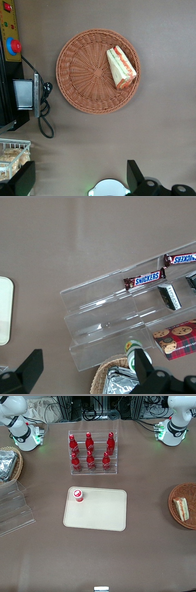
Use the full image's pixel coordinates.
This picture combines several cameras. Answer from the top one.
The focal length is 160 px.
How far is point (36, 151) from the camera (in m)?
0.669
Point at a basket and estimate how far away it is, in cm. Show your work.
Position in the image: (82, 77)
Edge pixels: (55, 71), (140, 71)
Size in the image = 140 − 55 = 85 px
Real size ≈ 29.1 cm
Distance = focal length × real size / size in the image = 160 × 29.1 / 85 = 54.8 cm
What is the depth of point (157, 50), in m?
0.583
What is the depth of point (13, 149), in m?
0.631
